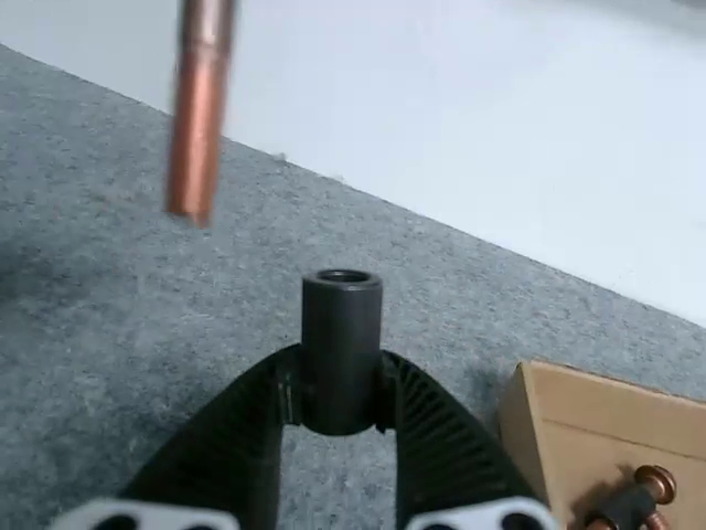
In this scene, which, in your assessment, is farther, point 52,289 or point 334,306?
point 52,289

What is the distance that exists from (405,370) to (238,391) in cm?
4.0

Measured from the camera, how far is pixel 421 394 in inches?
4.30

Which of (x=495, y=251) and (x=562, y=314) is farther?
(x=495, y=251)

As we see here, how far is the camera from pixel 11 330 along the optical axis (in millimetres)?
252

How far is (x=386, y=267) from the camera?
0.385 meters

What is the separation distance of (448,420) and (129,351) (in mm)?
212

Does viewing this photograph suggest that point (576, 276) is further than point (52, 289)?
Yes

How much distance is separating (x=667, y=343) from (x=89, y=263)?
0.423 m

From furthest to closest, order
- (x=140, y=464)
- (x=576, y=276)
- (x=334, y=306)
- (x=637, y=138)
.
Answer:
(x=576, y=276), (x=637, y=138), (x=140, y=464), (x=334, y=306)

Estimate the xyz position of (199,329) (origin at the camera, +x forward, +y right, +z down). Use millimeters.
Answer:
(283, -95, 36)

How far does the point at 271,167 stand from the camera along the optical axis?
47.9 centimetres

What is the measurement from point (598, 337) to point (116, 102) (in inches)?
19.90

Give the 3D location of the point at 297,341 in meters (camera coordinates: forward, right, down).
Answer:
(0.295, -0.041, 0.045)

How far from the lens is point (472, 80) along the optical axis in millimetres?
407

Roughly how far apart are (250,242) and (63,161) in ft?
0.558

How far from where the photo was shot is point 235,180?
44.0cm

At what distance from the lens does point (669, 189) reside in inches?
15.51

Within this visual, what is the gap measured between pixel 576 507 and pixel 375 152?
327 mm

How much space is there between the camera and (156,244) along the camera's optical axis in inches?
13.31

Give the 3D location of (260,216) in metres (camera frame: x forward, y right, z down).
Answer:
(0.400, -0.085, -0.039)

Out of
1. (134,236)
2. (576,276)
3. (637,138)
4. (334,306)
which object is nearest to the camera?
(334,306)

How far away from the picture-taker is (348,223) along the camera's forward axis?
42.6 centimetres
